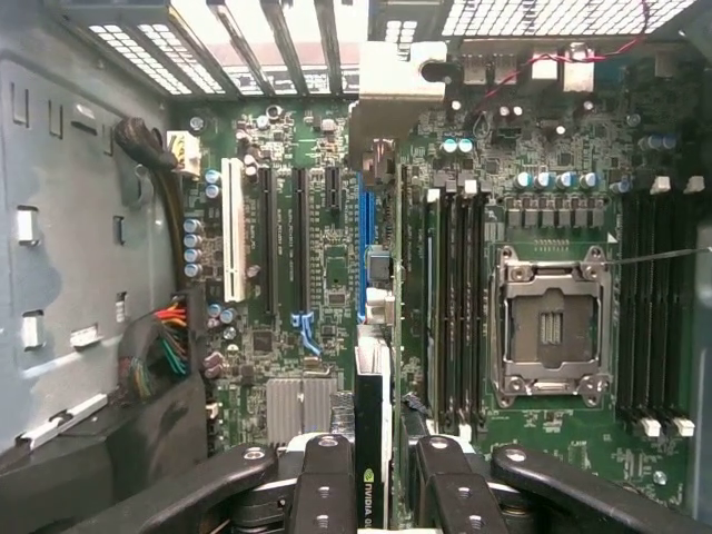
**I need to know which is nearer the camera, the surface at column 521, row 65 or the surface at column 107, row 229.**
the surface at column 107, row 229

**What is the Euclidean distance between the surface at column 162, row 120 and the surface at column 554, row 124?**
23.8 cm

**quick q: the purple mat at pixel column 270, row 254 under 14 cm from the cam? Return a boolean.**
I can't tell, because I don't see any purple mat.

**How much distance separates the camera from the gpu?**
12.9 cm

**Locate the motherboard and estimate the distance from the camera (cm).**
column 334, row 278, 27.6 cm

**CPU socket visible? Return a boolean.**
true

